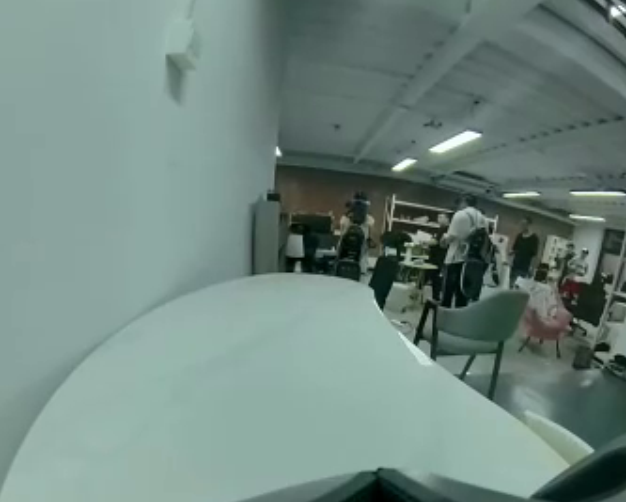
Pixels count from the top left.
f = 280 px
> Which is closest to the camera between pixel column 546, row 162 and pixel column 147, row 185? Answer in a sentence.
Weighing pixel column 546, row 162 against pixel column 147, row 185 for camera distance, the nearer is pixel column 147, row 185.
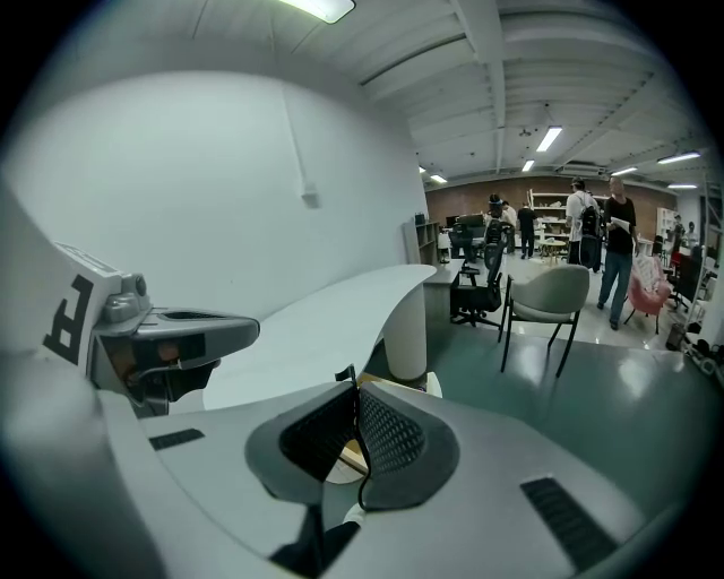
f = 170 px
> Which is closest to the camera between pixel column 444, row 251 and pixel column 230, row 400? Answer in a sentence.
Weighing pixel column 444, row 251 against pixel column 230, row 400 for camera distance, the nearer is pixel column 230, row 400.
